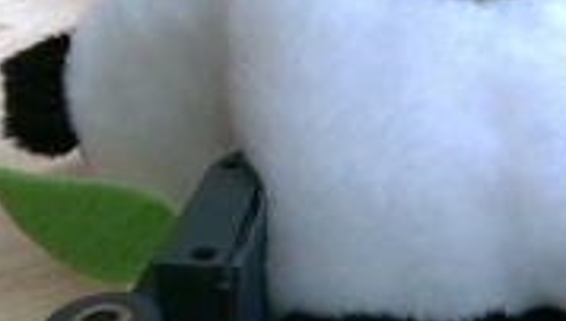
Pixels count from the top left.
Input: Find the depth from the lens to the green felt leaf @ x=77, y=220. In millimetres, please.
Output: 136 millimetres
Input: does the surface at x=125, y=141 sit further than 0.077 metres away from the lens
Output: Yes
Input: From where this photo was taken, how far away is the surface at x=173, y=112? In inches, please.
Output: 4.3 inches
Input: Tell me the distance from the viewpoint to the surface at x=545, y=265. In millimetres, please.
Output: 80 millimetres
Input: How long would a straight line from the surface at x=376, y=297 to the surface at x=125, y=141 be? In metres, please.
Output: 0.059 metres
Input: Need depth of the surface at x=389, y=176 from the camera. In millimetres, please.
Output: 81 millimetres
